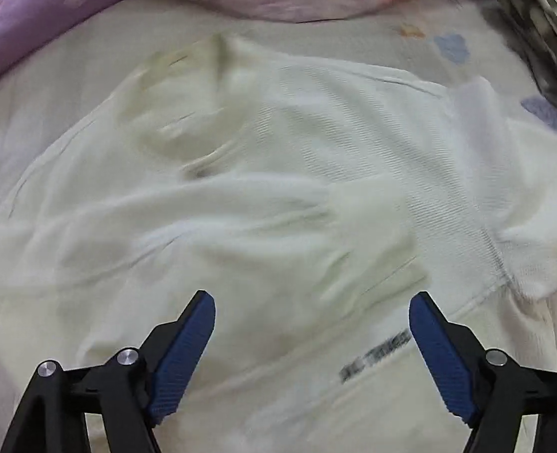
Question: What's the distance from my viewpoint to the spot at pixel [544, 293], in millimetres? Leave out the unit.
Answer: 211

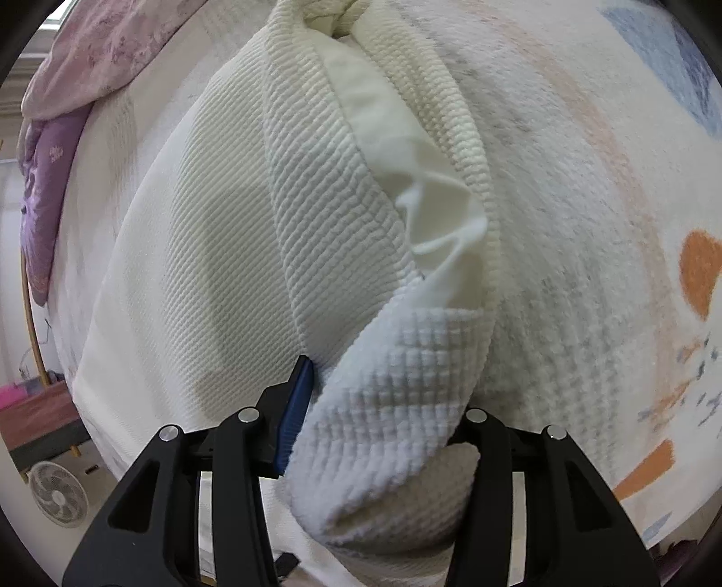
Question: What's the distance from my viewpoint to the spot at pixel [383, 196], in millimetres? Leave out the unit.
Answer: 74

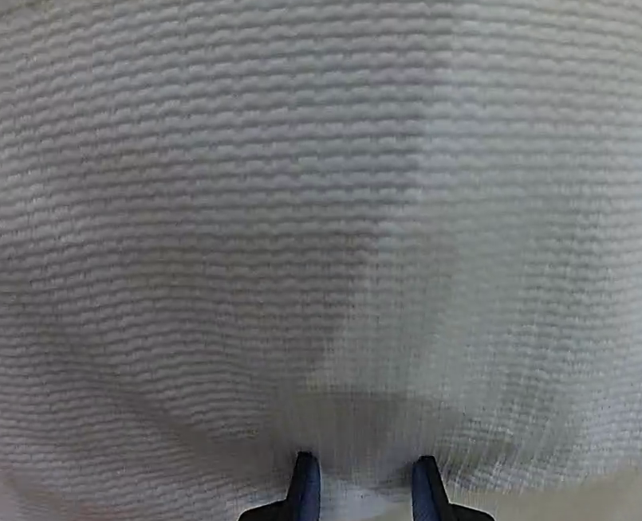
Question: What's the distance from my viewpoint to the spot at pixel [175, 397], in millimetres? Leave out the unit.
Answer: 105

